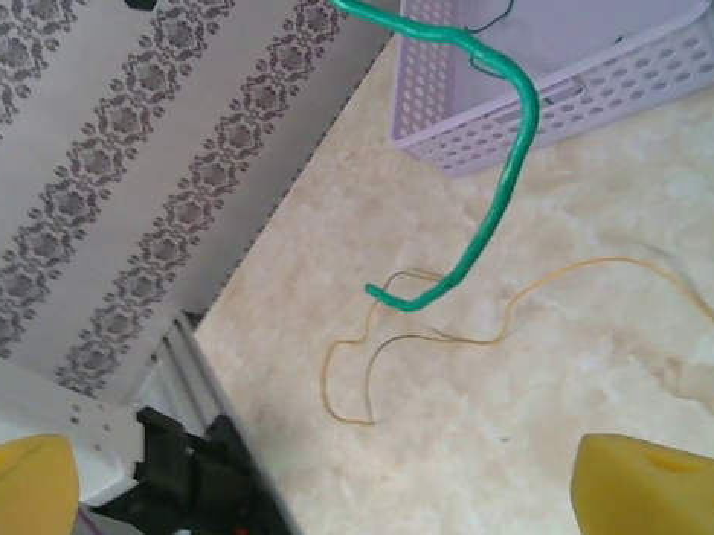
The camera depth at the point at (87, 233) is 71.6 cm.
From the point at (340, 64) to the point at (234, 523) it is 56.6 cm.
Between the point at (96, 458) and the point at (200, 20), the lens is nearest to the point at (96, 458).
The distance between the lens and the point at (423, 250) is 55.0 cm.
The actual distance between the point at (200, 20) and the point at (96, 458) is close to 49.5 cm.
